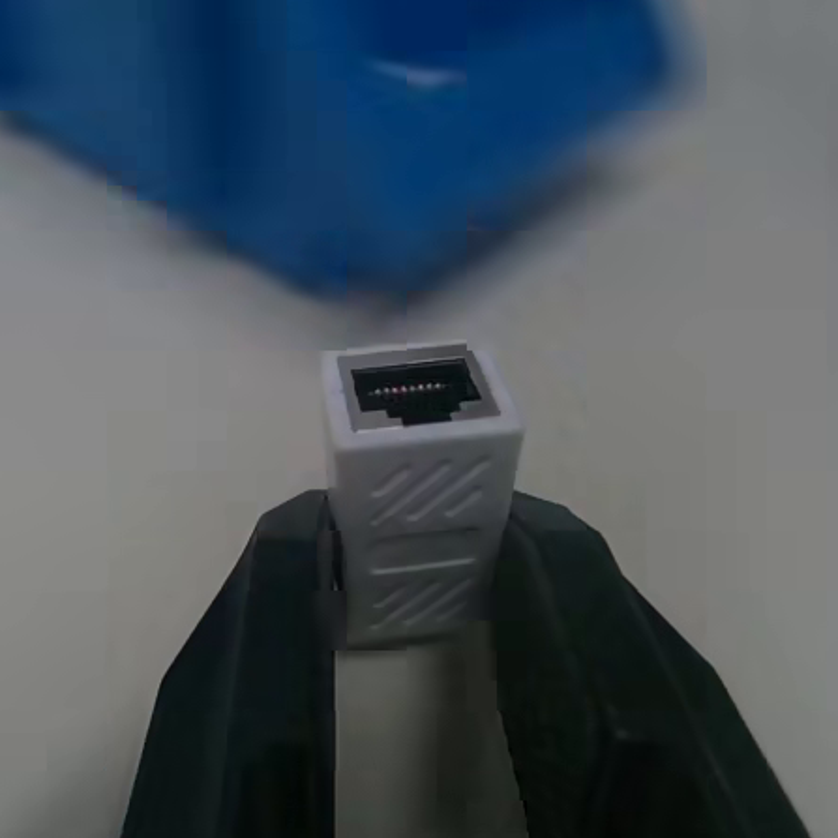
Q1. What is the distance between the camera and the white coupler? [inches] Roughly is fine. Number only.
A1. 3

